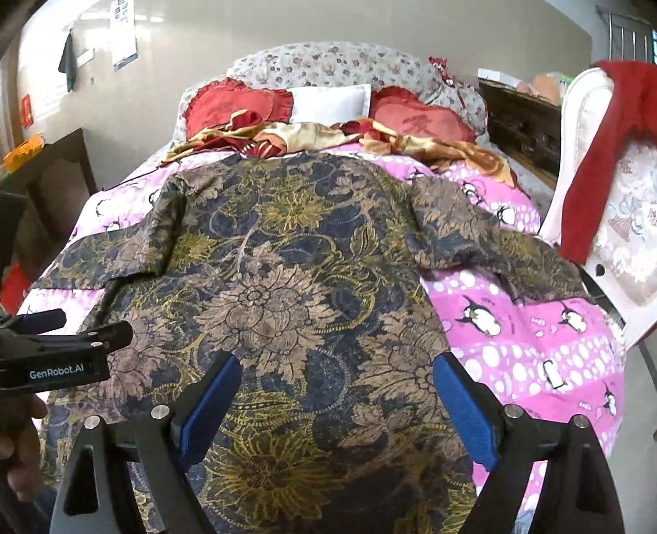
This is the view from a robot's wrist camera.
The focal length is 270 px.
Q1. Estimate depth: the spot at pixel <453, 212>.
A1. ~31 cm

Q2. Estimate depth: the spot at pixel <501, 139>.
A2. ~101 cm

Q3. Estimate depth: the spot at pixel <249, 392>.
A3. ~20 cm

Q4. Estimate depth: the spot at pixel <257, 183>.
A4. ~41 cm

